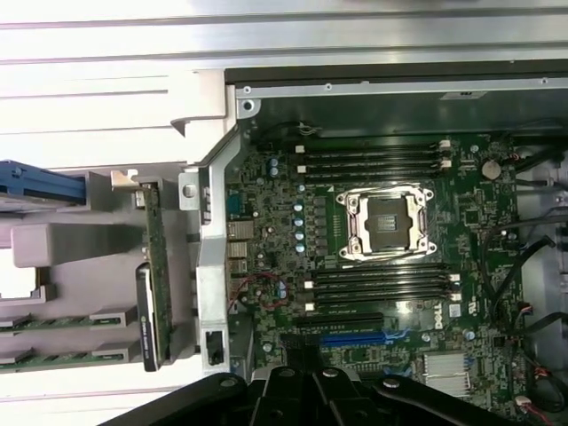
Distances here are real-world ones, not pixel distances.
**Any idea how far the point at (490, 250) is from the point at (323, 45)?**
Best guess: 28.5 centimetres.

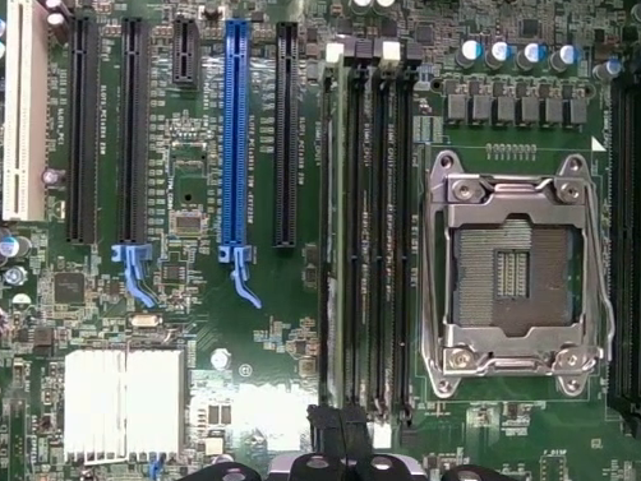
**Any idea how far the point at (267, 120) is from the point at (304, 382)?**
Best guess: 10.9 centimetres.

